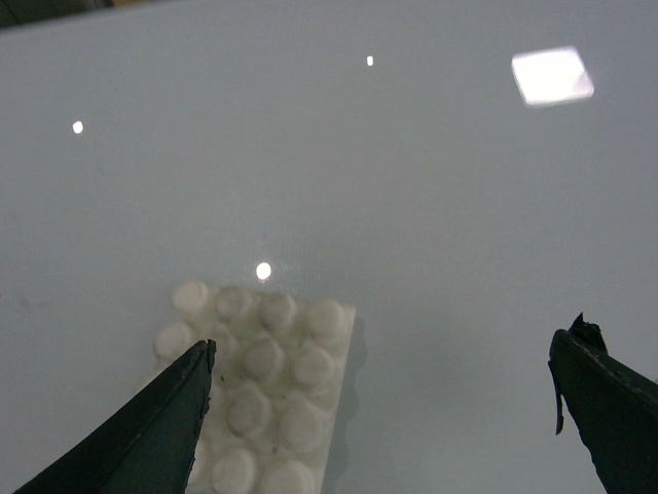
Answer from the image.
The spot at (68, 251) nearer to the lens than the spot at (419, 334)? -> no
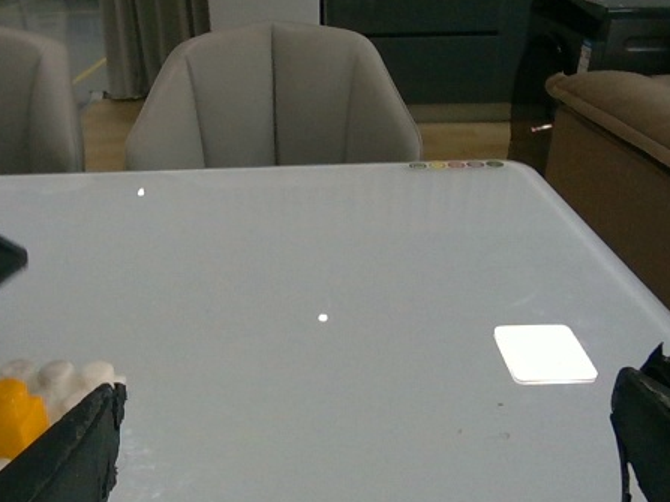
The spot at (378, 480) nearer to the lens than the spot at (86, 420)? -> no
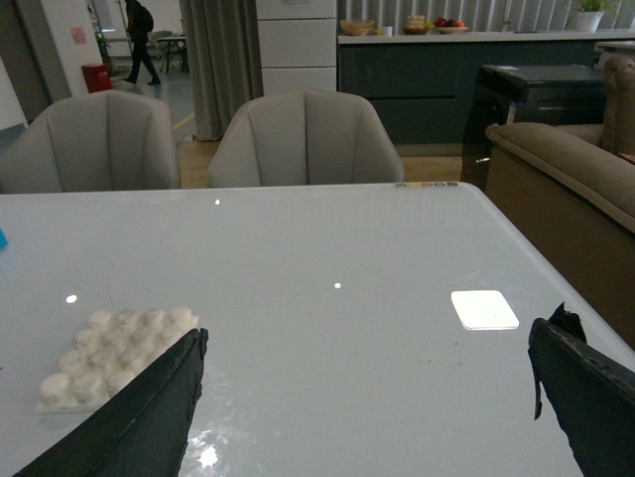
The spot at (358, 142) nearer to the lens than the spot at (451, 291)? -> no
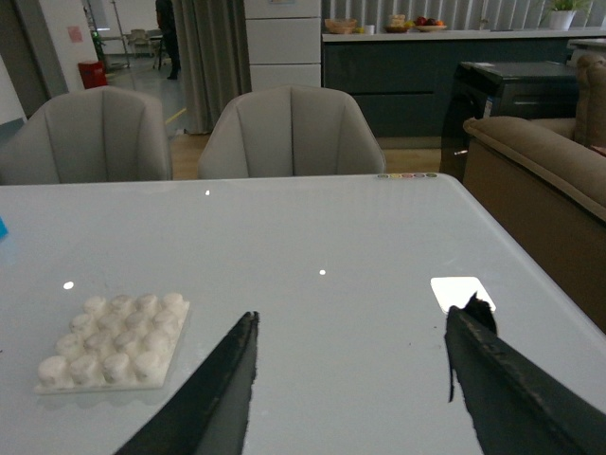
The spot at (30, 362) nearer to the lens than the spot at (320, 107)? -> yes
